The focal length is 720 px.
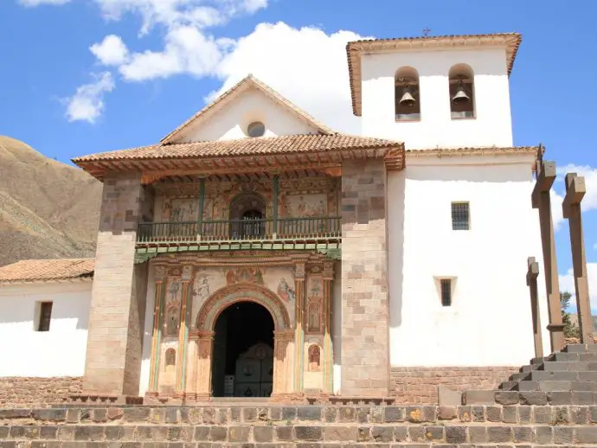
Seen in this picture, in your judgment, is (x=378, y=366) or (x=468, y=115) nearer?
(x=378, y=366)

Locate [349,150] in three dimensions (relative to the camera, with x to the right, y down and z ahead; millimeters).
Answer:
(1221, -1734, 17094)

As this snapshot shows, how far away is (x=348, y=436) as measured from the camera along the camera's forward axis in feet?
31.2

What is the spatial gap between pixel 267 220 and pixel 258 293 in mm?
1840

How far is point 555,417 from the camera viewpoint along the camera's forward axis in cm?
933

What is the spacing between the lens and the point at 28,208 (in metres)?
66.5

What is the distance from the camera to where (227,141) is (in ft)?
64.1

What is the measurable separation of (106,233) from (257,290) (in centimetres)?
407

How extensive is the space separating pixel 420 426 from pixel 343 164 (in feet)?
30.2

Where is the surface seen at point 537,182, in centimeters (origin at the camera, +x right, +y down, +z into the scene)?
(429, -75, 1291)

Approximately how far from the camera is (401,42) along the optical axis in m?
20.3

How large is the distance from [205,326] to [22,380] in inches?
206

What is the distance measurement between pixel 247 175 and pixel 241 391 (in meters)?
5.85

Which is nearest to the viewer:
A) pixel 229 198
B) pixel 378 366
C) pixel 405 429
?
pixel 405 429

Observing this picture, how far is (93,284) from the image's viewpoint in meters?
18.3

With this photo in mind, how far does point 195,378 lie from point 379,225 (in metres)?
5.83

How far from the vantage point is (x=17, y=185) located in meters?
76.1

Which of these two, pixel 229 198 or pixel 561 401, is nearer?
pixel 561 401

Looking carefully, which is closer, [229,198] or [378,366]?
[378,366]

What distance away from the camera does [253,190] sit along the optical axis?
19016mm

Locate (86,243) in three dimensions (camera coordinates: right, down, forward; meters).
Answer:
(-19.63, 1.80, 66.62)

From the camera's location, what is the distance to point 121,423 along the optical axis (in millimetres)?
10227

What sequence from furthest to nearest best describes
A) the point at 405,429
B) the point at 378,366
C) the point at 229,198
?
the point at 229,198 > the point at 378,366 > the point at 405,429
